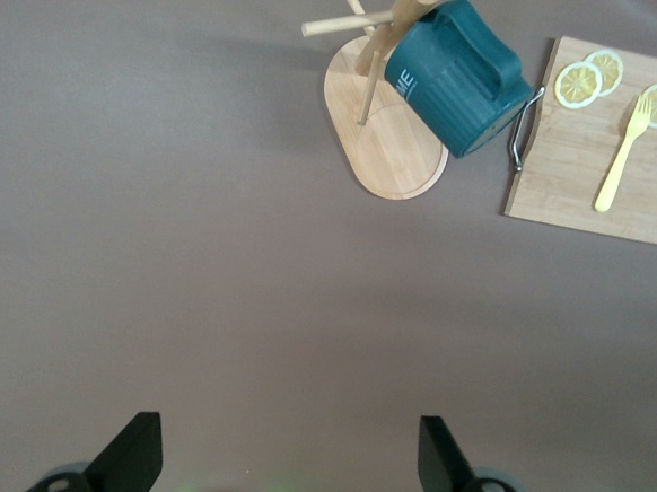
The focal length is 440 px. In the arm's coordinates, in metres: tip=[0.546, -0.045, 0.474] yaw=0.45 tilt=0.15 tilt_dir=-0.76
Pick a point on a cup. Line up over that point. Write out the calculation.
Cup: at (456, 78)
Spot straight below the gripper: (293, 244)
Error right in the image ≈ 0.130 m
Error up in the image ≈ 0.167 m
Image right, in the arm's axes = (cos(yaw), sin(yaw)) = (cos(0.45), sin(0.45)) = (0.900, 0.435)
Image up, in the arm's axes = (-sin(yaw), cos(yaw)) = (-0.435, 0.900)
Move = error right × image right + error up × image up = 0.130 × (0.900, 0.435) + 0.167 × (-0.435, 0.900) = (0.044, 0.207) m
Target = tip + move = (0.546, -0.045) + (0.044, 0.207) = (0.590, 0.162) m
Distance to move = √(0.044² + 0.207²) = 0.212 m
Lined up to begin with (within 0.02 m)? 0.212 ≥ 0.02, so no
